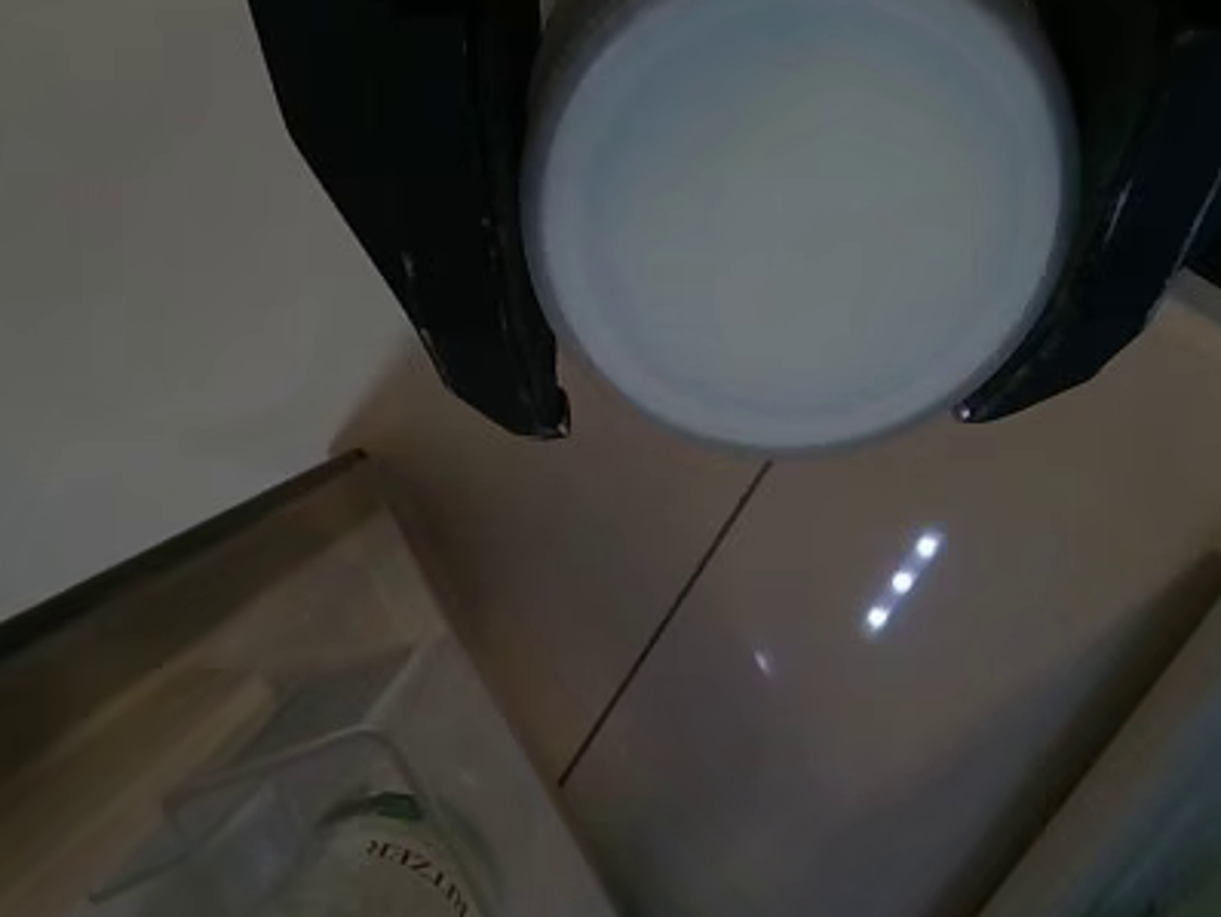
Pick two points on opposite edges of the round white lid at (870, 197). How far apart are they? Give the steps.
Physical size ≈ 3.3 cm
Edge pixels: (529, 197), (1069, 197)
Size in the image = 1069 − 529 = 540 px
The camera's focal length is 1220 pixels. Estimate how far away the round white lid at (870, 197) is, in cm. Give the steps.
Depth = focal length × physical size ÷ size in the image = 1220 × 3.3 ÷ 540 = 7.5 cm
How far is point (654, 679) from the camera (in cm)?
80.1
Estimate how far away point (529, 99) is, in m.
0.07
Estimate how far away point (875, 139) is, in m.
0.07
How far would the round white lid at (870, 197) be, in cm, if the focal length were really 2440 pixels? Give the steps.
Depth = focal length × physical size ÷ size in the image = 2440 × 3.3 ÷ 540 = 14.9 cm
